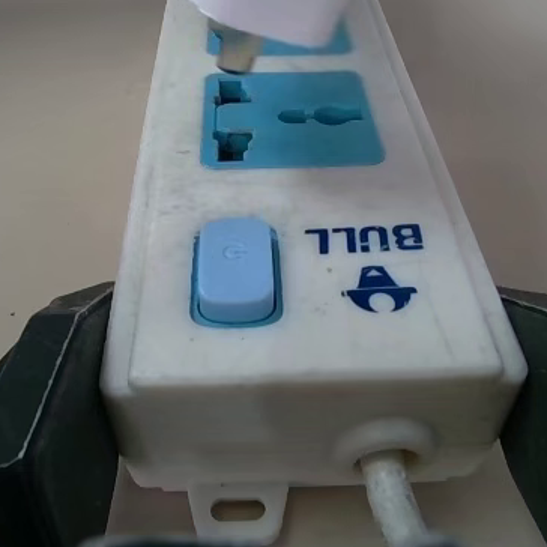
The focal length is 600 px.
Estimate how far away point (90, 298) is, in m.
0.084
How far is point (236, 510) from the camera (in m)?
0.094
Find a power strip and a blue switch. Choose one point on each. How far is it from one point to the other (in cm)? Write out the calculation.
Power strip: at (308, 322), depth ≈ 7.8 cm
Blue switch: at (235, 280), depth ≈ 7.9 cm
Offset in the image plane ≈ 1.1 cm
Depth offset = 7.9 - 7.8 = 0.1 cm
Distance = sqrt(offset in the image plane^2 + depth offset^2) = sqrt(1.1^2 + 0.1^2) = 1.1 cm
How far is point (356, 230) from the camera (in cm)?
8.9
